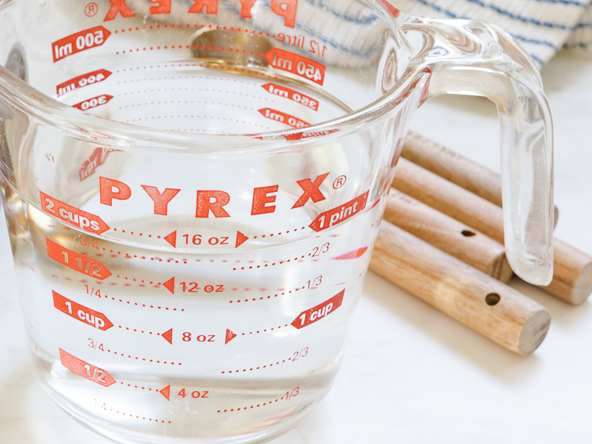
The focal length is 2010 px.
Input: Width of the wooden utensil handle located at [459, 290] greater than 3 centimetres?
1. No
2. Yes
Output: 1. No
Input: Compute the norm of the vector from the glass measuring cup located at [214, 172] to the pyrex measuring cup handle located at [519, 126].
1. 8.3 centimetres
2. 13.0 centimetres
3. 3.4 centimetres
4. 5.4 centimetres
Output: 1. 8.3 centimetres
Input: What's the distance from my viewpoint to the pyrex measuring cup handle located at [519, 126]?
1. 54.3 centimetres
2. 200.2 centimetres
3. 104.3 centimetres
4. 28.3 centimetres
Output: 1. 54.3 centimetres
